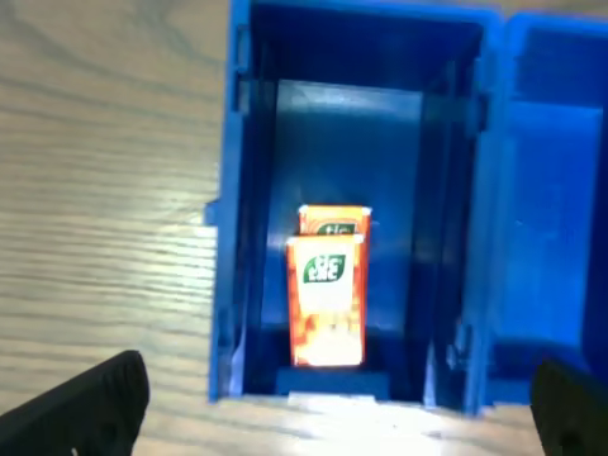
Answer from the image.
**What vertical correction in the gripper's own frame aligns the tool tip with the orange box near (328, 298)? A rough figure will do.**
Down: 4 cm

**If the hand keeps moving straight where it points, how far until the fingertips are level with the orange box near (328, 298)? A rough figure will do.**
Approx. 9 cm

